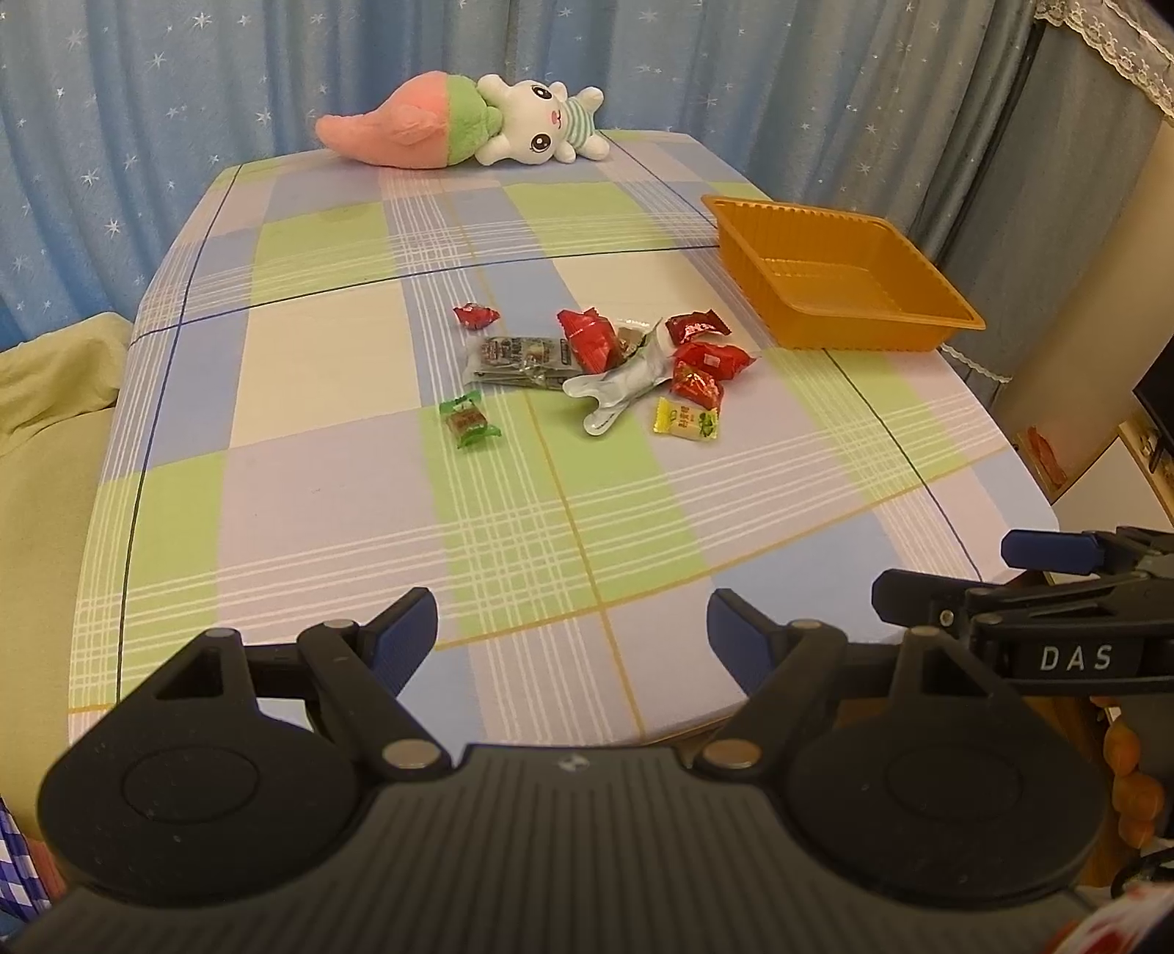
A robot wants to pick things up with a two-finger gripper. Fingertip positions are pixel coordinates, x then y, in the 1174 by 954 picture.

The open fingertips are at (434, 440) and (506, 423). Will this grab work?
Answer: Yes

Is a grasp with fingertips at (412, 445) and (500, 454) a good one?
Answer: No

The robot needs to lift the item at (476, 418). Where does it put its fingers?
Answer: [[434, 433], [499, 414]]

